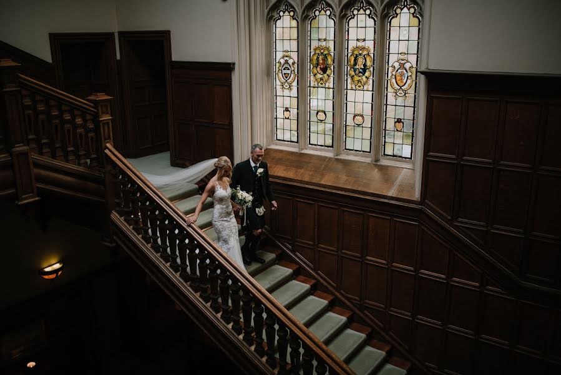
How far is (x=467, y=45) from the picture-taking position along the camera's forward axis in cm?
646

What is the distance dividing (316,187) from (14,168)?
418cm

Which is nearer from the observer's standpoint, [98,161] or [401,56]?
[98,161]

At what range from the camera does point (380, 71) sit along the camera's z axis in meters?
7.67

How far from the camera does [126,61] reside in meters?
9.52

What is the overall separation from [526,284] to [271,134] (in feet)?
15.0

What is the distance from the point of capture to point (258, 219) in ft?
24.2

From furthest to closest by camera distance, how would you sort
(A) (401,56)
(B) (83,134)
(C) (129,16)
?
(C) (129,16) > (A) (401,56) > (B) (83,134)

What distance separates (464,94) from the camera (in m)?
6.56

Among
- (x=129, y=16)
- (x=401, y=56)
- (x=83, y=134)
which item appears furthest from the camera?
(x=129, y=16)

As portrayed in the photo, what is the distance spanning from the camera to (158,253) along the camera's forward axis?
6398 mm

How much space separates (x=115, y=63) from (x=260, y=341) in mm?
6027

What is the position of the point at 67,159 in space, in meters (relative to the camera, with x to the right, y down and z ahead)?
(-2.50, -0.33, 6.11)

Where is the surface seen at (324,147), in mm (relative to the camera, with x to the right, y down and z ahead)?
(721, -654, 8594)

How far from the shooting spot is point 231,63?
27.2ft

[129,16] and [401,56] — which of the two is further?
[129,16]

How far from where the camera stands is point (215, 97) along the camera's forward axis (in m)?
8.69

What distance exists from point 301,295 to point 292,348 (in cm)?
220

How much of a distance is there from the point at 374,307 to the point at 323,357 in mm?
2515

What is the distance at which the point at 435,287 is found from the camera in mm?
7320

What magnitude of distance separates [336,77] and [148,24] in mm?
3570

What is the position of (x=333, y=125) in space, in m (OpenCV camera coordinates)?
(0.85, -0.98, 8.32)

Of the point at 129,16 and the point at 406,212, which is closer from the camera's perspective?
the point at 406,212
